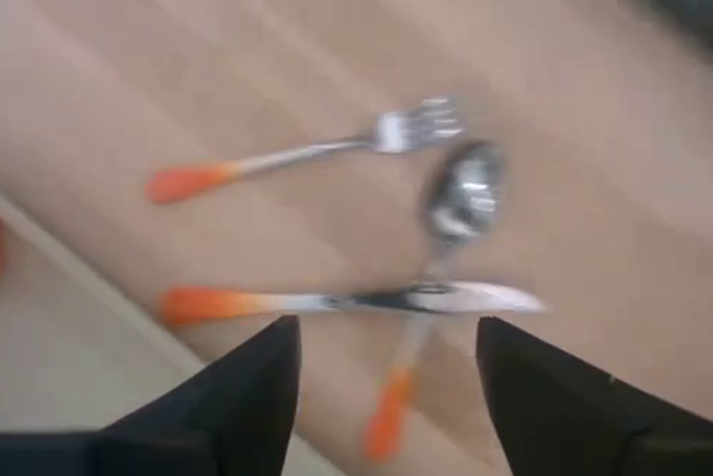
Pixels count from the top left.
Given the location of the knife near (354, 300), the move that brings the spoon near (451, 208) there in camera terms is 5.8 cm to the left, 5.5 cm down and 0.7 cm forward.
For the fork near (311, 151) to get to the spoon near (451, 208), it must be dragged across the image to the right.
The answer for where the fork near (311, 151) is vertically in the image relative to the knife near (354, 300) is up.
